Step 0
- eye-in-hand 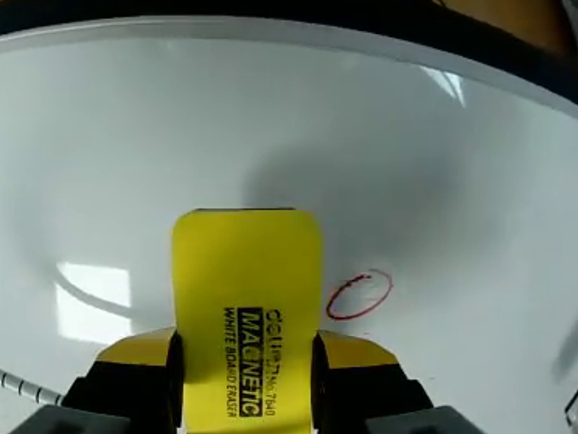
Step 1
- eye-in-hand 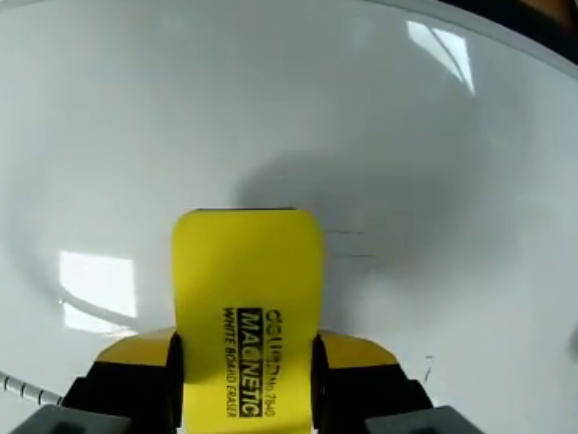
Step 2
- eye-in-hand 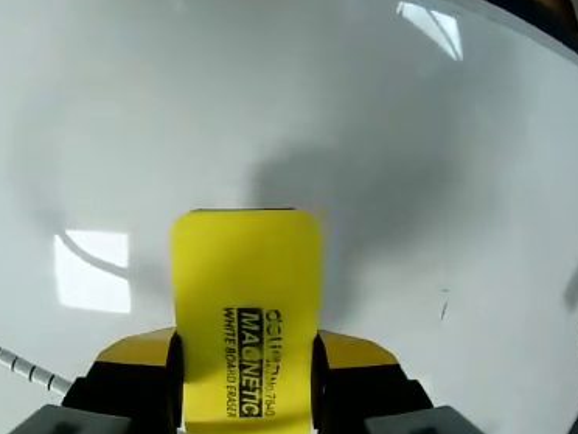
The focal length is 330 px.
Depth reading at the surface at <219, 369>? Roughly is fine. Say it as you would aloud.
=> ten centimetres
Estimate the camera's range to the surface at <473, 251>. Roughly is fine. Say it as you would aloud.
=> twenty-one centimetres
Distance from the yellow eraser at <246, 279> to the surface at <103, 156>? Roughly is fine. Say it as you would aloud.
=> twelve centimetres
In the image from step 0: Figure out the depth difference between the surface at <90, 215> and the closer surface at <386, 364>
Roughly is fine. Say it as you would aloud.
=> eight centimetres
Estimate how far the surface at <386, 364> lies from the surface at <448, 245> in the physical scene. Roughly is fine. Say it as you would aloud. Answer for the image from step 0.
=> fourteen centimetres
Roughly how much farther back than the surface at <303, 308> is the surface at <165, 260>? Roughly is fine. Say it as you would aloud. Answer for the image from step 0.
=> six centimetres
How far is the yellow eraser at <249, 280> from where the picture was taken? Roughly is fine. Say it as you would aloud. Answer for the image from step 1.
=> ten centimetres
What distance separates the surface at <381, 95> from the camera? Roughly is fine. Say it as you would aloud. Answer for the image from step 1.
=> seventeen centimetres
